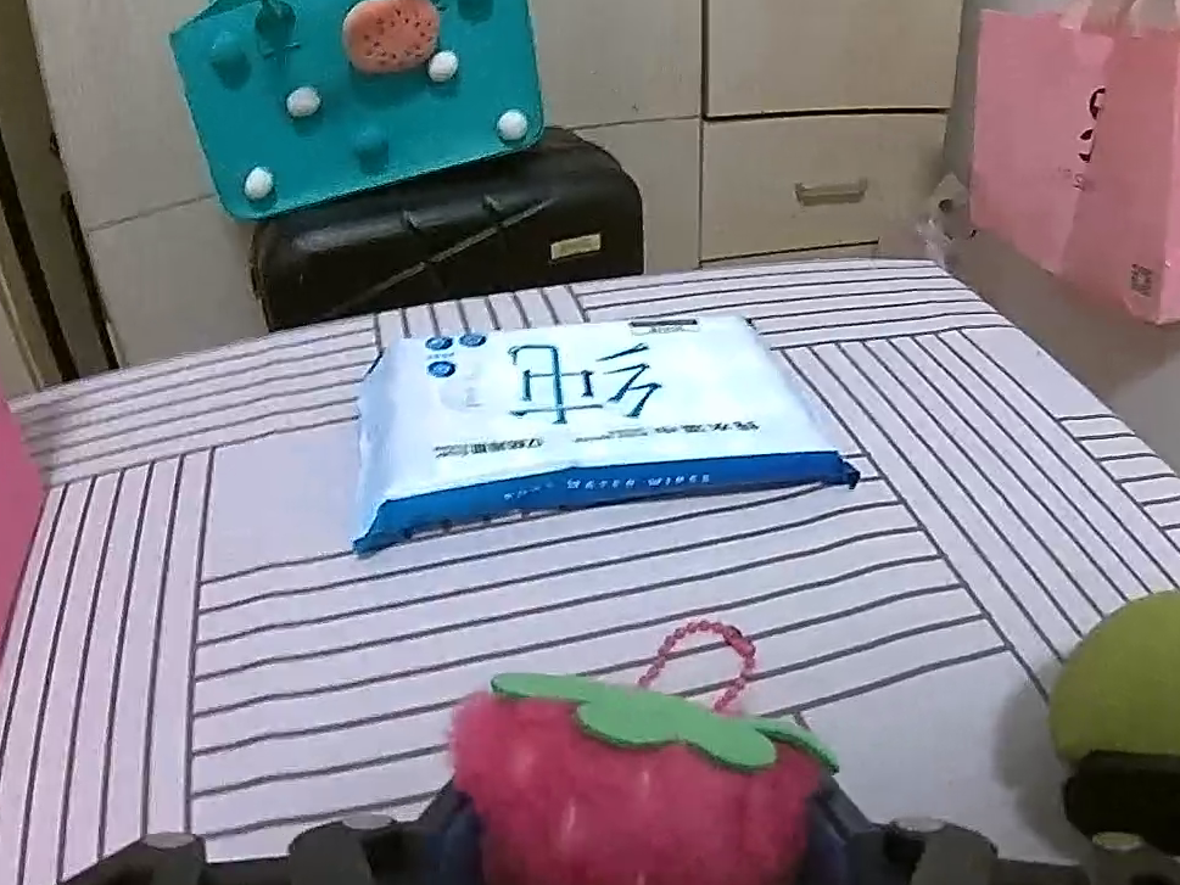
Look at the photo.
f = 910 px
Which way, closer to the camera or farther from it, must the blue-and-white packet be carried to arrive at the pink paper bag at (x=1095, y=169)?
farther

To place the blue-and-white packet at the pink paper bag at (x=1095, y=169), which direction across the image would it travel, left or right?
right

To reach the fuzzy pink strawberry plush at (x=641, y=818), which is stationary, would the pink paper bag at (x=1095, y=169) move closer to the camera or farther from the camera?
closer

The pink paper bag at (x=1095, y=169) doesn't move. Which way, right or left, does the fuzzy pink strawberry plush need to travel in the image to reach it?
right

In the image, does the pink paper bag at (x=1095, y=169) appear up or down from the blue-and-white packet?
up

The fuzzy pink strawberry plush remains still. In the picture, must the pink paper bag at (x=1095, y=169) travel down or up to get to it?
down

